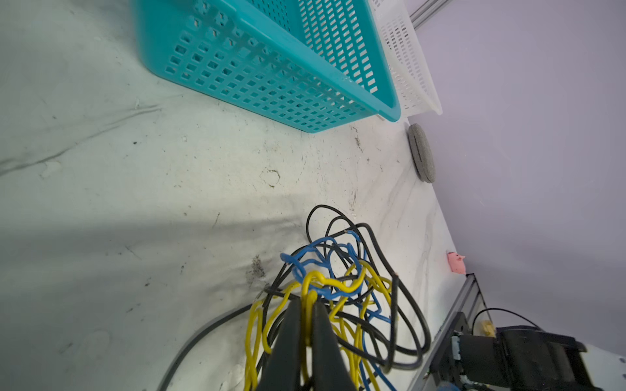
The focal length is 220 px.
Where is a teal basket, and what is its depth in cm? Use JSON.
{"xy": [231, 63], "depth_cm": 15.9}
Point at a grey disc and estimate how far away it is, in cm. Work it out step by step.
Pixel: (418, 143)
Edges: (413, 124), (430, 183)
Size in the image = √((430 − 413)² + (183 − 124)²) = 61 px
True size ≈ 15.5 cm
Depth = focal length × true size / size in the image = 220 × 15.5 / 61 = 55.9 cm
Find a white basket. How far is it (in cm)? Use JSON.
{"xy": [414, 84], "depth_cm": 35.3}
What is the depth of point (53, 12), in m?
0.14
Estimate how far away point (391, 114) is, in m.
0.22
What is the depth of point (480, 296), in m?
0.60
